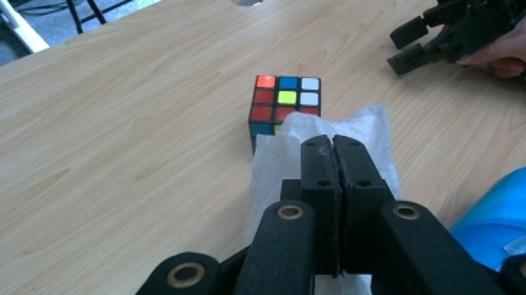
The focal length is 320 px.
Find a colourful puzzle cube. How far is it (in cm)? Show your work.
Location: (286, 94)
Edge pixels: (250, 112), (320, 112)
Apparent span = 320 - 250 = 70 px
Physical span ~ 5.5 cm
Depth = focal length * physical span / apparent span = 320 * 5.5 / 70 = 25.1 cm
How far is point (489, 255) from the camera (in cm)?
17.4
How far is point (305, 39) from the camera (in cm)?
40.4
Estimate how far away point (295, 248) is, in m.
0.06
